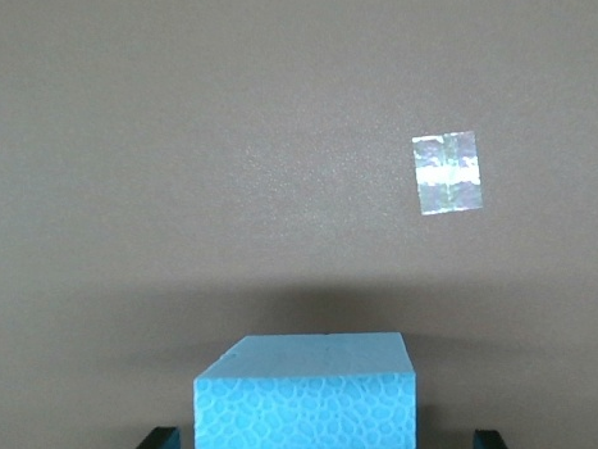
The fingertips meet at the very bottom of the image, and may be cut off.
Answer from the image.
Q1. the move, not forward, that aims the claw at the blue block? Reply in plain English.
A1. 0.1 in left and 0.8 in up, then it's aligned.

